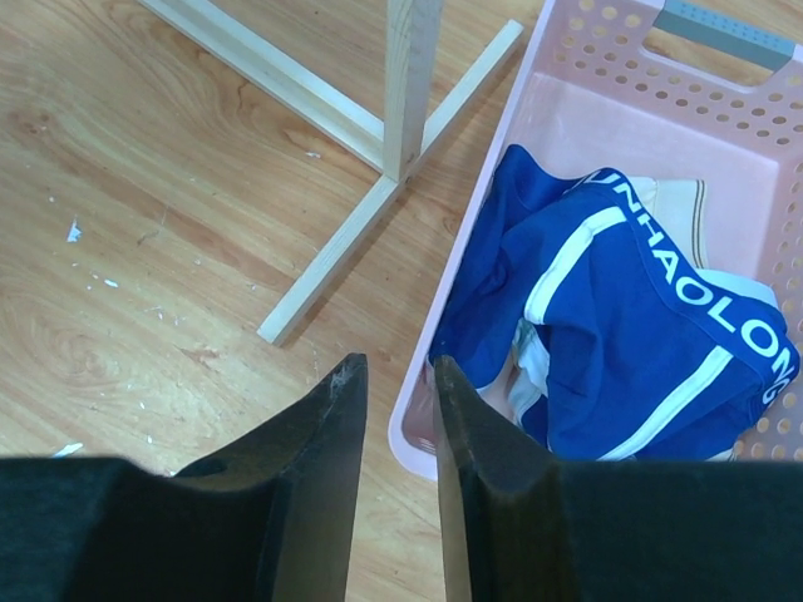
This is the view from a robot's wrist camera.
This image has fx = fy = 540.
(1) To slide the cloth at (x=671, y=354) to the horizontal centre of the photo, which way should it move, left or right?
Solution: Left
(2) Right or left: which direction should I push the cloth at (x=671, y=354) to close its gap with the photo's centre line?
Solution: Left
(3) If the image were rotated 180 degrees, which side would the pink basket at (x=783, y=141) be on, left or right?
Solution: Left
